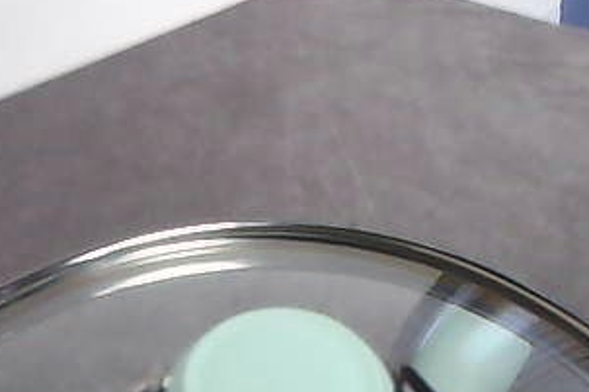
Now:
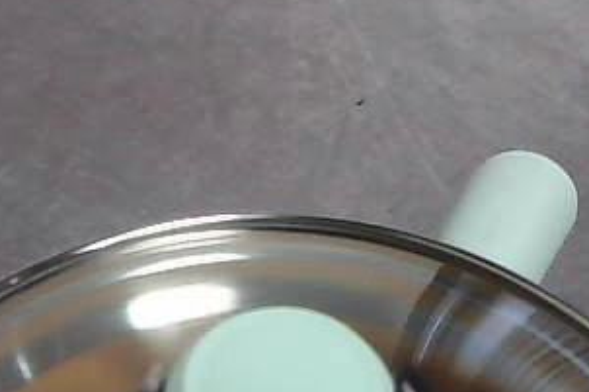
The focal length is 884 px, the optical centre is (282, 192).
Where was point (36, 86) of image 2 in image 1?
[48, 213]
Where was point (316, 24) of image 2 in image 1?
[311, 151]
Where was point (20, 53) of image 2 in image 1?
[34, 182]
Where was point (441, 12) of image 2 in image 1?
[427, 139]
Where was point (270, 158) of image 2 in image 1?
hidden
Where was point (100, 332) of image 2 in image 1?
out of view
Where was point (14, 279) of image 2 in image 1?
moved
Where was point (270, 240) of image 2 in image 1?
moved
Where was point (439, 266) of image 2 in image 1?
moved
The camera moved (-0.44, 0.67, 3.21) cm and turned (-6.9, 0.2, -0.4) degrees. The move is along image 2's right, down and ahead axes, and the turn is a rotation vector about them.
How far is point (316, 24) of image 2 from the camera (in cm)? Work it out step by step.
In image 1: (311, 151)
Lens distortion: small
With the camera's turn undone = (311, 151) rotated by (6.9, -0.2, 0.4) degrees = (309, 43)
Shift in y = 43 - 24 = 19 px
Pixels from centre = 43 - 192 = -149 px
Depth = (focal length × move down - pixels from centre × move ahead) / shift = (884 × 0.67 - (-149) × 3.21) / 19 = (592.28 - (-478.29)) / 19 = 1070.57 / 19 = 56.3 cm
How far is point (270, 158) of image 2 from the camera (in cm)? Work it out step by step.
In image 1: hidden, so can't triangulate
Estimated depth ≈ 45.0 cm
